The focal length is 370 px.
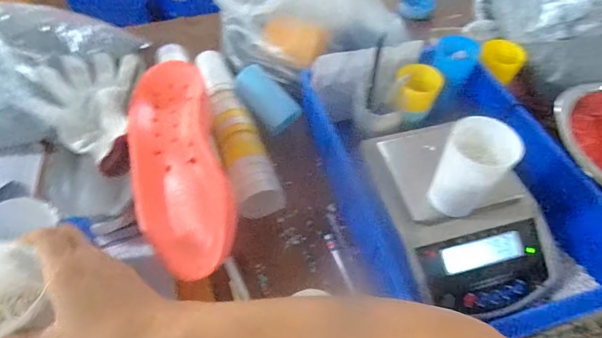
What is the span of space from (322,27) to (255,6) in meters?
0.111

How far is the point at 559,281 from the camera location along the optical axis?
420mm

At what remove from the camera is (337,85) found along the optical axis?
544 millimetres

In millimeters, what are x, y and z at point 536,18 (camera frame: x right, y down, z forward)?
(361, -231, 563)

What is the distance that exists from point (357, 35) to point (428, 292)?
1.327ft

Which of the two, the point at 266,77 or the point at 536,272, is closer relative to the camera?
the point at 536,272

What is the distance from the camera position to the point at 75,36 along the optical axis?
0.621 m

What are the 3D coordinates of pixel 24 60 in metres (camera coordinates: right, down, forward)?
(-0.415, -0.164, 0.553)

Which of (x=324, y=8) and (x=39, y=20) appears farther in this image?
(x=39, y=20)

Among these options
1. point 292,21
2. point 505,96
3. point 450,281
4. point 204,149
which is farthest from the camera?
point 292,21

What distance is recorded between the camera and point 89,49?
607 mm

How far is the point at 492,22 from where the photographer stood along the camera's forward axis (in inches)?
26.41

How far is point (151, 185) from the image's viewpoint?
0.456 metres

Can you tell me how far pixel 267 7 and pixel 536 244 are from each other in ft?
1.618

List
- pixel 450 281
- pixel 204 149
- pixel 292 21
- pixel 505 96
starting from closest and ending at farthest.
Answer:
pixel 450 281
pixel 204 149
pixel 505 96
pixel 292 21

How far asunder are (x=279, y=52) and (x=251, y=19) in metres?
0.074

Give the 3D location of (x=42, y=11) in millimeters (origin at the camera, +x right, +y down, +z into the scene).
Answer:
(-448, -273, 637)

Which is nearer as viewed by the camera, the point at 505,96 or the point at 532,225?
the point at 532,225

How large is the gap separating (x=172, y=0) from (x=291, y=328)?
7.779 ft

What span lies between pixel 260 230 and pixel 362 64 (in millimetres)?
284

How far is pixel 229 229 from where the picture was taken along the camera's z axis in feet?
1.343

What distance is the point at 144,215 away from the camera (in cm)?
44.6

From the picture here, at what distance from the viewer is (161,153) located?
477mm
